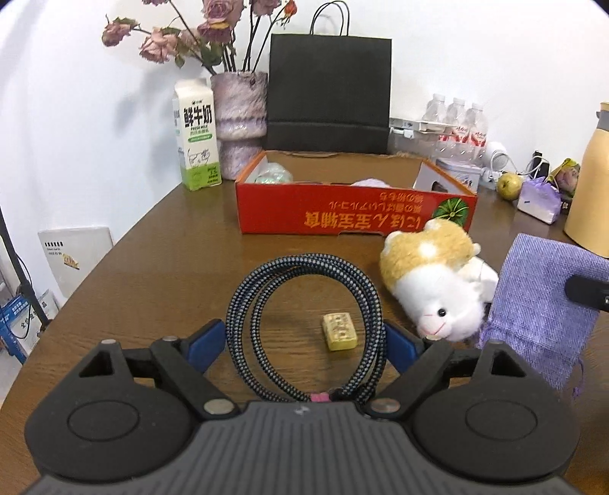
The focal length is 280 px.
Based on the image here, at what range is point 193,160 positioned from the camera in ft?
1.709

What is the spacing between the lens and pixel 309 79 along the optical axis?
500 mm

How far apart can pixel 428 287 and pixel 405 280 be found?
0.078 ft

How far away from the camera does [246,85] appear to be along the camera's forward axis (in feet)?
1.603

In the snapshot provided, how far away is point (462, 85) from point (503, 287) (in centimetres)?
66.3

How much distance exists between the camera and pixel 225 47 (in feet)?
1.411

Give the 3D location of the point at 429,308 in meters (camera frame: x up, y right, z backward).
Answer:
(-0.041, 0.096, -0.199)

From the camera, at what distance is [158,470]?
1.39 inches

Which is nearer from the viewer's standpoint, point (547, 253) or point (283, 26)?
point (547, 253)

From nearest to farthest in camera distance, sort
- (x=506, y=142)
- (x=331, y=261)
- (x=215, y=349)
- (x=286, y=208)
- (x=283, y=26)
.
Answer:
(x=215, y=349)
(x=331, y=261)
(x=286, y=208)
(x=283, y=26)
(x=506, y=142)

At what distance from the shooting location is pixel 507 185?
1.757ft

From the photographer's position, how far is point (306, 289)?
278 mm

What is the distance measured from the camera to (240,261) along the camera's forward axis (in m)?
0.321

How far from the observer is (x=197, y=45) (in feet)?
1.451

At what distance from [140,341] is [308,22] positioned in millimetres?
710

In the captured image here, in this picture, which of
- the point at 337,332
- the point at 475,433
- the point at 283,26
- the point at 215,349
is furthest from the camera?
the point at 283,26

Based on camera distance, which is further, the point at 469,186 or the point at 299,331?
the point at 469,186

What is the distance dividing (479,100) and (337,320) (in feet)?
2.475

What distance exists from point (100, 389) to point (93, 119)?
887 millimetres

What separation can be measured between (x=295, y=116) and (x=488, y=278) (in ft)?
1.540

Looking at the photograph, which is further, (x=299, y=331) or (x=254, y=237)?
(x=254, y=237)

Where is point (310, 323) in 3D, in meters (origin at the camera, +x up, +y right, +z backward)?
(-0.059, 0.006, -0.236)

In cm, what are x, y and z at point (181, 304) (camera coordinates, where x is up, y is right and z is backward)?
(-4.9, -11.8, -25.4)
